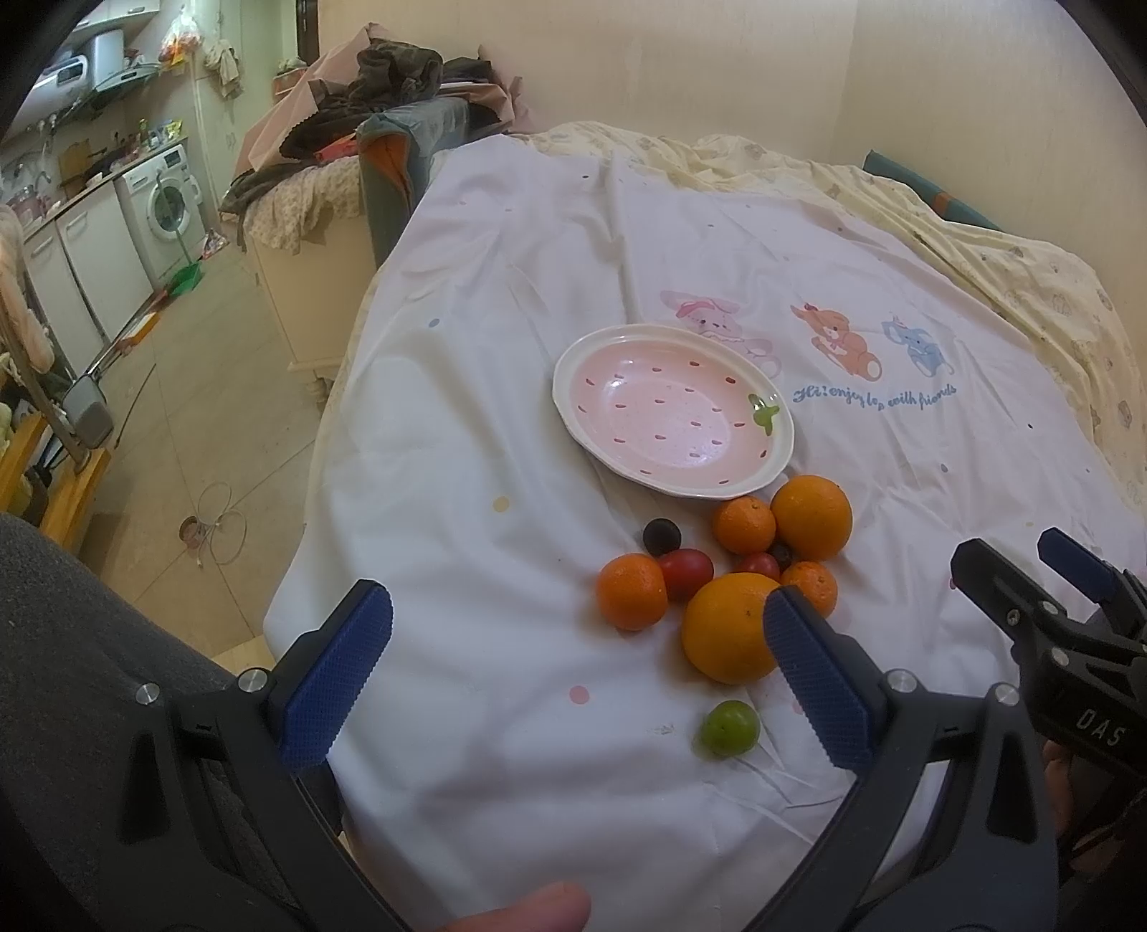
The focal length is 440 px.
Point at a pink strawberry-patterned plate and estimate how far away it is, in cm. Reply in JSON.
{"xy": [667, 406], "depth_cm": 36.9}
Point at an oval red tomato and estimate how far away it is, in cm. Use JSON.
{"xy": [687, 571], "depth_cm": 24.8}
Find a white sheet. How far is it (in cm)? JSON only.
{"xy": [484, 788], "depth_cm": 15.8}
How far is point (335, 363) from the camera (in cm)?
90.3
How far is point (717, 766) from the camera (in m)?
0.175
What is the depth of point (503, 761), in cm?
16.8
